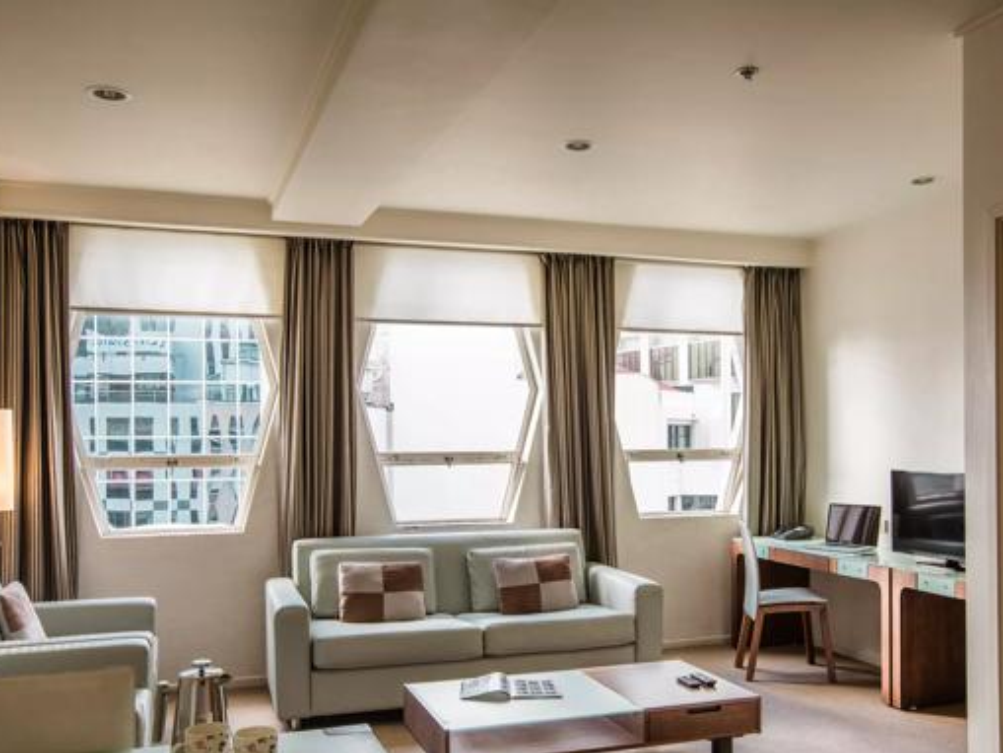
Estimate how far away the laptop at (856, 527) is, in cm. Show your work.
Edge pixels: (825, 525), (879, 524)
Physical size ≈ 31.8 cm
Apparent size = sqrt((879 - 825)^2 + (525 - 524)^2) = 54 px
Focal length ≈ 1000 px
Distance = focal length * physical size / apparent size = 1000 * 31.8 / 54 = 588.9 cm
